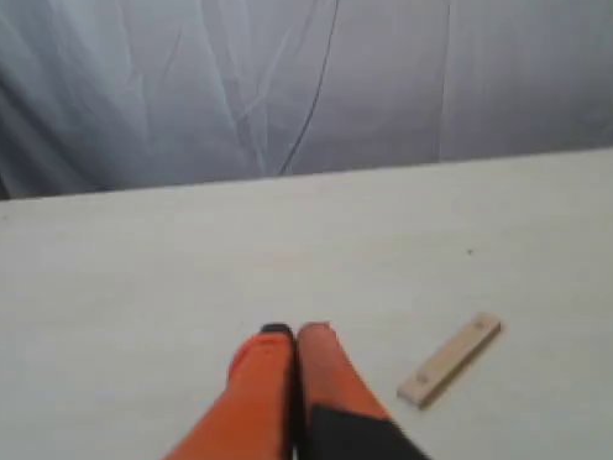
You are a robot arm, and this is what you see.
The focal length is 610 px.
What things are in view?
A small wooden block on a pale tabletop, a grey sheet behind it, and an orange and black gripper.
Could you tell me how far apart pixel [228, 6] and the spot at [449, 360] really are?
about 51.5 centimeters
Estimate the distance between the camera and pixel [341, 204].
about 64.8 centimeters
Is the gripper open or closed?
It looks closed.
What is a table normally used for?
It gives a flat surface to put things on, for working or eating.
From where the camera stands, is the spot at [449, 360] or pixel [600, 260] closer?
the spot at [449, 360]
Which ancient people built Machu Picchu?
The Inca
